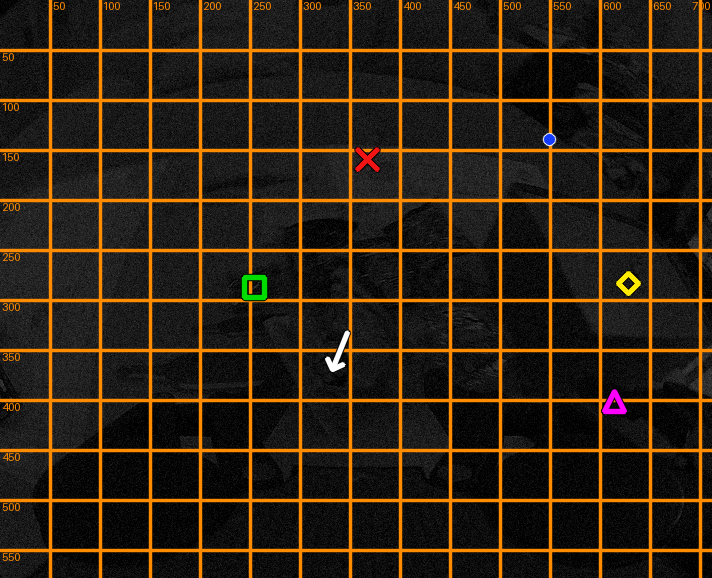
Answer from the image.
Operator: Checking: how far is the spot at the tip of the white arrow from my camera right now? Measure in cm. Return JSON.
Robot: {"estimate_cm": 24.3}
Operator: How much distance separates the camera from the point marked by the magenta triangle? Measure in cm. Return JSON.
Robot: {"estimate_cm": 16.7}
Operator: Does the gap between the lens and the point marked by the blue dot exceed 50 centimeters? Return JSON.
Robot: {"estimate": true}
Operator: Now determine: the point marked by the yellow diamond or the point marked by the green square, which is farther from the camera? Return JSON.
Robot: {"estimate": "point marked by the yellow diamond"}
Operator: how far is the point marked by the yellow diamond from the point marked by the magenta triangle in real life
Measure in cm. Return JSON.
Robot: {"estimate_cm": 38.0}
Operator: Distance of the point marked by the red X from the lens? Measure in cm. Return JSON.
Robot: {"estimate_cm": 54.4}
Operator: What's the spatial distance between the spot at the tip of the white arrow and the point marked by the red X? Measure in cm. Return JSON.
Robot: {"estimate_cm": 42.2}
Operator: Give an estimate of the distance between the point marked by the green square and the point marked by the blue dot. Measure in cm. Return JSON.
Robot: {"estimate_cm": 98.4}
